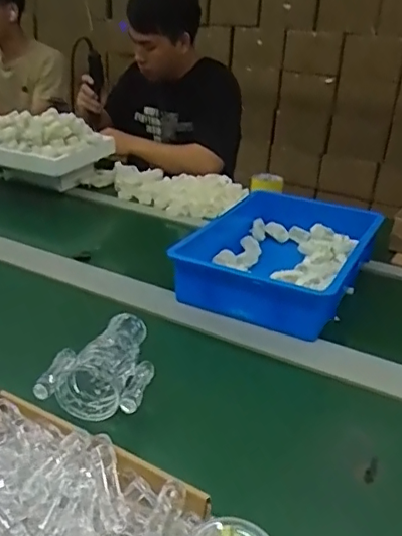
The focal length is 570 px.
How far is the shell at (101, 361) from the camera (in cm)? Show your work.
Edges: (36, 380), (152, 379)
True size ~ 15.0 cm
Size in pixels = sqrt((152 - 36)**2 + (380 - 379)**2) = 116 px
Depth = focal length * true size / size in pixels = 570 * 15.0 / 116 = 73.7 cm
